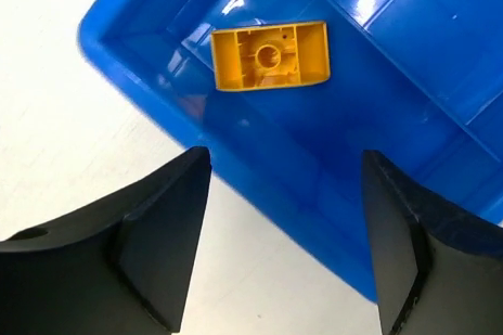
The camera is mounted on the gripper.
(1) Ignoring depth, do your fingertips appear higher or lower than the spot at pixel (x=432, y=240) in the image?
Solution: In the image, the fingertips appear higher than the spot at pixel (x=432, y=240).
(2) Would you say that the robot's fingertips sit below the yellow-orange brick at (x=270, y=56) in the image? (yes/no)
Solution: Yes.
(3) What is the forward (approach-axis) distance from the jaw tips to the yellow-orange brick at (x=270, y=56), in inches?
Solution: Looks like 3.2 in.
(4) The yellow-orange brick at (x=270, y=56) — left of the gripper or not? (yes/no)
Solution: yes
